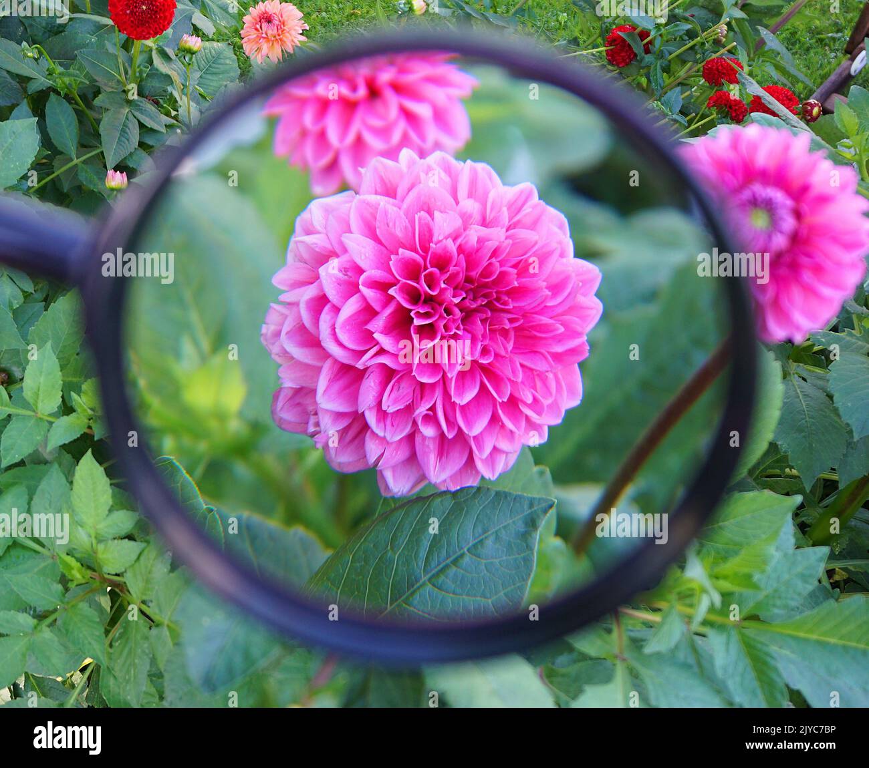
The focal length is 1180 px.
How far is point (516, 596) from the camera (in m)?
0.357
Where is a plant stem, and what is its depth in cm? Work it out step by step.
Position in the image: (652, 439)
Edges: (573, 545), (729, 340)
Apparent span = √((729 − 573)² + (545 − 340)²) = 258 px
True span ≈ 7.9 cm
Distance = focal length × true span / apparent span = 1180 × 7.9 / 258 = 36.1 cm
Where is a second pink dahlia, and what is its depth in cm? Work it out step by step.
Position in the image: (429, 324)
Edges: (330, 463), (529, 184)
Apparent span = √((529 − 330)² + (463 − 184)²) = 343 px
True span ≈ 10.4 cm
Distance = focal length × true span / apparent span = 1180 × 10.4 / 343 = 35.8 cm
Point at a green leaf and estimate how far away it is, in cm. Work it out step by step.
Position in the image: (440, 557)
Edges: (311, 587), (539, 535)
Apparent span = √((539 − 311)² + (587 − 535)²) = 234 px
True span ≈ 7.4 cm
Distance = focal length × true span / apparent span = 1180 × 7.4 / 234 = 37.3 cm
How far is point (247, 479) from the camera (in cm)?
41.2
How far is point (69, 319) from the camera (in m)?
0.489
